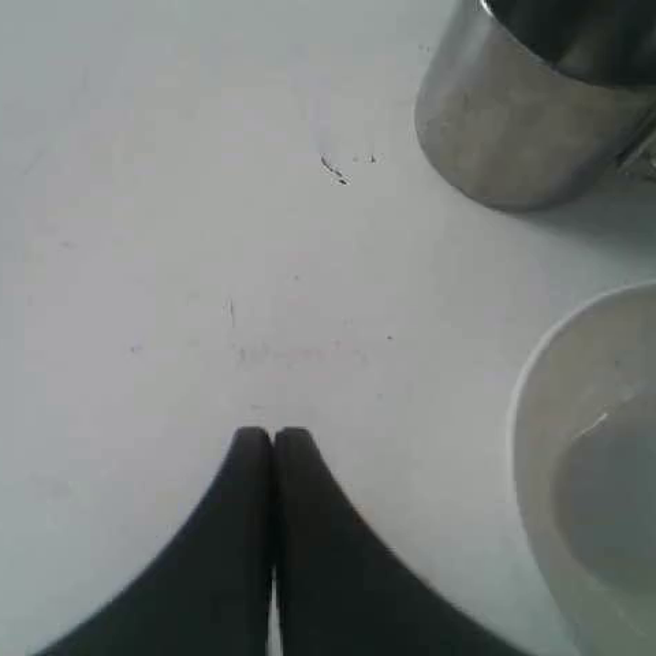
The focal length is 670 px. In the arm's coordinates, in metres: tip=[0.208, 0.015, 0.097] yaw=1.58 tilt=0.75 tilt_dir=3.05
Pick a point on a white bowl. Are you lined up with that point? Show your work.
White bowl: at (615, 466)
Going straight down, the gripper lands at: (240, 518)
Gap right in the image: about 0.123 m
Gap up in the image: about 0.017 m
Image right, in the arm's axes = (cos(yaw), sin(yaw)) = (cos(1.58), sin(1.58)) = (-0.009, 1.000)
Image up, in the arm's axes = (-sin(yaw), cos(yaw)) = (-1.000, -0.009)
Move = gap right * image right + gap up * image up = 0.123 * (-0.009, 1.000) + 0.017 * (-1.000, -0.009) = (-0.018, 0.123) m
Target = tip + move = (0.208, 0.015) + (-0.018, 0.123) = (0.190, 0.138) m
Distance to move = sqrt((-0.018)^2 + 0.123^2) = 0.124 m
Lined up (within 0.02 m)? 0.124 >= 0.02, so no
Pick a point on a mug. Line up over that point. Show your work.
Mug: at (537, 94)
Going straight down, the gripper lands at: (240, 518)
Gap right in the image: about 0.081 m
Gap up in the image: about 0.113 m
Image right, in the arm's axes = (cos(yaw), sin(yaw)) = (cos(1.58), sin(1.58)) = (-0.009, 1.000)
Image up, in the arm's axes = (-sin(yaw), cos(yaw)) = (-1.000, -0.009)
Move = gap right * image right + gap up * image up = 0.081 * (-0.009, 1.000) + 0.113 * (-1.000, -0.009) = (-0.114, 0.080) m
Target = tip + move = (0.208, 0.015) + (-0.114, 0.080) = (0.094, 0.095) m
Distance to move = sqrt((-0.114)^2 + 0.080^2) = 0.139 m
Lined up before the move (within 0.02 m)? 0.139 >= 0.02, so no
